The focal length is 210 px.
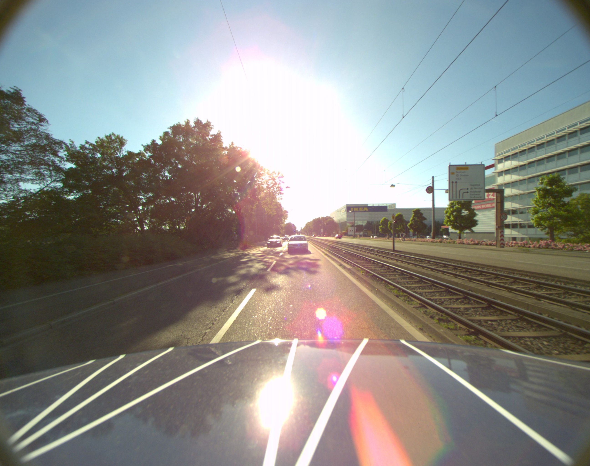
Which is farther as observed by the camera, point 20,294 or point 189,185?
point 189,185

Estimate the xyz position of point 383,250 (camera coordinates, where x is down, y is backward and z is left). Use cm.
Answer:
(149, -2044, -858)

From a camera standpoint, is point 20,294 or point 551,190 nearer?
point 20,294

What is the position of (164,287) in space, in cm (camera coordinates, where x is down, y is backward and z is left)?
(174, -692, 438)

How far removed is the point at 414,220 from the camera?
41611 mm

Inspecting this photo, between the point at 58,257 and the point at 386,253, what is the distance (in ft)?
63.1

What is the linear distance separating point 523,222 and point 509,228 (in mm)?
3441

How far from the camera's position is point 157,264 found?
489 inches

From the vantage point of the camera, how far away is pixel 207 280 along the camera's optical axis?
791 cm

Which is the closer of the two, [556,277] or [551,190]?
[556,277]

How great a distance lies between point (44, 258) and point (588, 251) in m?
31.5

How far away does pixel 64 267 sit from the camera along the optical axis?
24.8ft

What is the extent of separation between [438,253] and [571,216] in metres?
12.7

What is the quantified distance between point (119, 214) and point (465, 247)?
34.1 metres

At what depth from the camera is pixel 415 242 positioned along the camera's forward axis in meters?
34.9

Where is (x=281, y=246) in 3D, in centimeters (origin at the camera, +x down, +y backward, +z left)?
(149, -2833, 194)

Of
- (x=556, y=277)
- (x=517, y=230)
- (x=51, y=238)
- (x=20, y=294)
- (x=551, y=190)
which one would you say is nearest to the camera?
(x=20, y=294)

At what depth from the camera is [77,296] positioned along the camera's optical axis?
5.86 m

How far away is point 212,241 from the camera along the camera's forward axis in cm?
2113

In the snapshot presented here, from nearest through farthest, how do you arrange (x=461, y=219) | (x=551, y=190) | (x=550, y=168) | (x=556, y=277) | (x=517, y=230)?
(x=556, y=277) → (x=551, y=190) → (x=461, y=219) → (x=550, y=168) → (x=517, y=230)

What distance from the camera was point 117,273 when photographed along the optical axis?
9514 mm

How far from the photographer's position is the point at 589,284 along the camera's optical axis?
6134 mm

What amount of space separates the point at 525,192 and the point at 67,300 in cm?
7346
